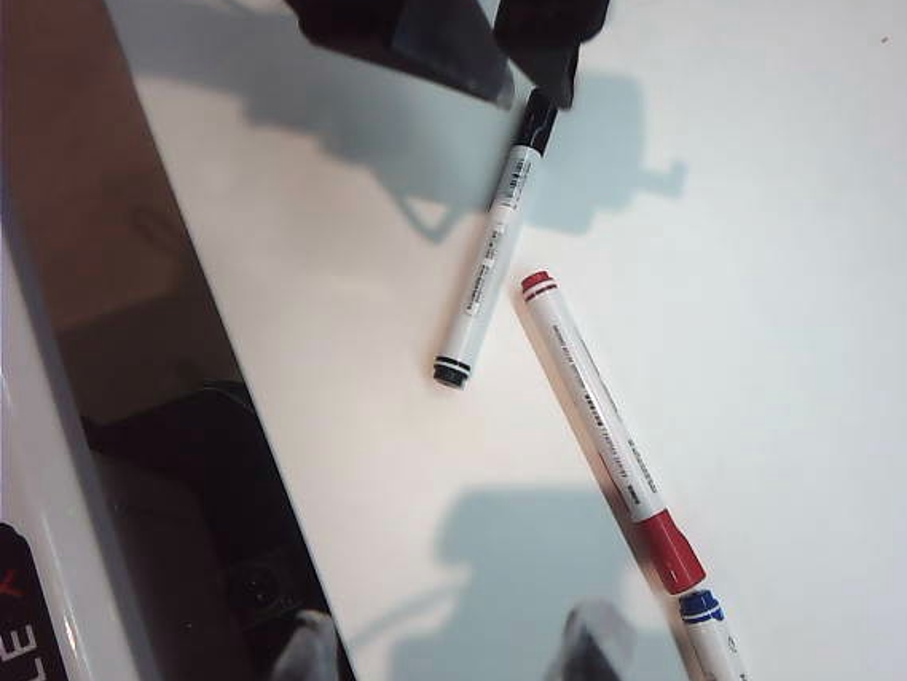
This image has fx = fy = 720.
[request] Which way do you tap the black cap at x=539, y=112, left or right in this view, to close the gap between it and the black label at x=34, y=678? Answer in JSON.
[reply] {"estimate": "left"}
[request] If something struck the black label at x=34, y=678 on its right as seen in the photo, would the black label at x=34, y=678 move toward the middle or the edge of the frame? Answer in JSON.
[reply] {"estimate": "the edge"}
